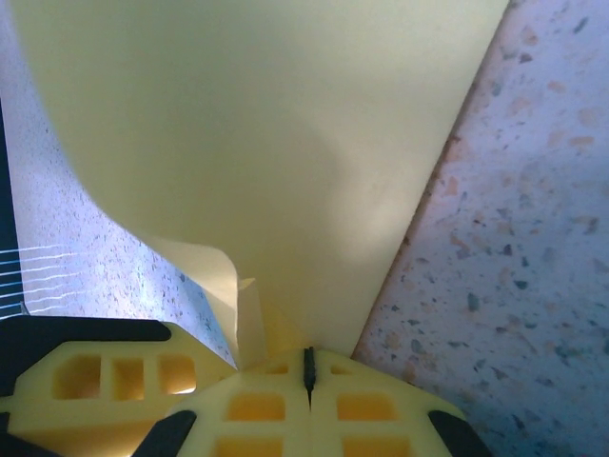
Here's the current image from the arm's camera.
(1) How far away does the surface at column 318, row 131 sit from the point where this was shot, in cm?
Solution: Around 8.8 cm.
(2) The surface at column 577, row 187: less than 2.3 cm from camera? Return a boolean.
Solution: false
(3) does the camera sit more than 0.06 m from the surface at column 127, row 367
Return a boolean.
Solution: true
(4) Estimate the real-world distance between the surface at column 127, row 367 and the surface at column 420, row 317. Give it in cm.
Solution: My estimate is 7.4 cm.
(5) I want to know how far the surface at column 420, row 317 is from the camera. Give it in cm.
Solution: It's 7.4 cm away.
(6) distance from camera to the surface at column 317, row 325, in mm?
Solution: Looks like 94 mm.
